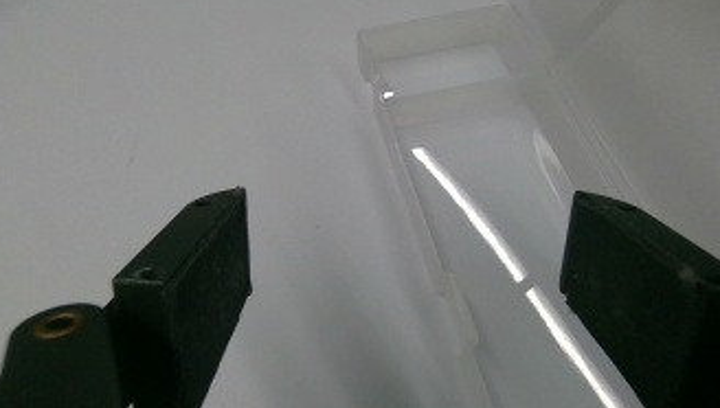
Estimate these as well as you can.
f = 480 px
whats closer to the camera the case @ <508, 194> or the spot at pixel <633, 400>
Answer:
the spot at pixel <633, 400>
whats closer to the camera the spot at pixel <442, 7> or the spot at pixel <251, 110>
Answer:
the spot at pixel <251, 110>
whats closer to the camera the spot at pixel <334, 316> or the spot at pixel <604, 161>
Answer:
the spot at pixel <334, 316>
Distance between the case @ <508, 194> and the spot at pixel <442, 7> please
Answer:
11.2 cm
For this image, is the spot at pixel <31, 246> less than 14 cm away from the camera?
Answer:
nope
